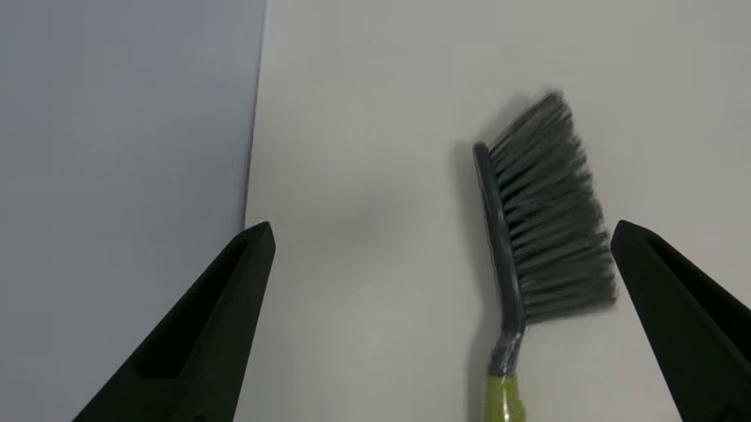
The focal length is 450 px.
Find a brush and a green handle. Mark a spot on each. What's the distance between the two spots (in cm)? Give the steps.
Brush: pixel (549, 238), depth ≈ 29.1 cm
Green handle: pixel (506, 411), depth ≈ 28.6 cm
Gap in the image plane ≈ 11.5 cm
Depth gap = 29.1 - 28.6 = 0.5 cm
Total distance = sqrt(gap in the image plane^2 + depth gap^2) = sqrt(11.5^2 + 0.5^2) = 11.5 cm
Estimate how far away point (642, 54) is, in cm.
33.6
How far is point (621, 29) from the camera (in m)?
0.342
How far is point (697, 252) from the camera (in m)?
0.308
